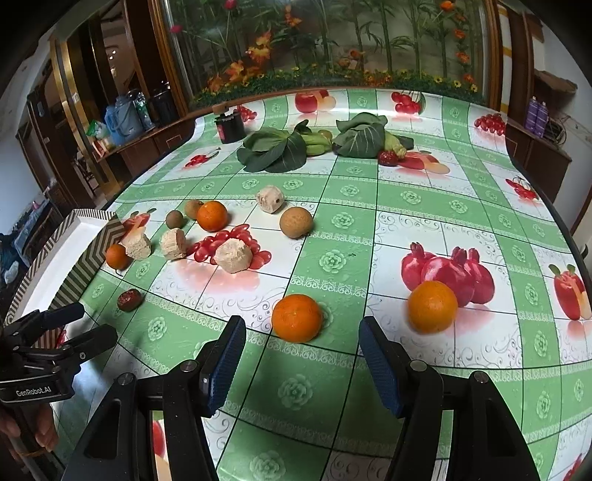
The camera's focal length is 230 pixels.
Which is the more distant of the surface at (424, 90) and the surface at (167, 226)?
surface at (424, 90)
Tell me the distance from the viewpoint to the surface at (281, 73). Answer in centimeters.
91.0
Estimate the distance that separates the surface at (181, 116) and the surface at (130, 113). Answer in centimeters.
42.0
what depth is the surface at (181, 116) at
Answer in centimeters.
108.1
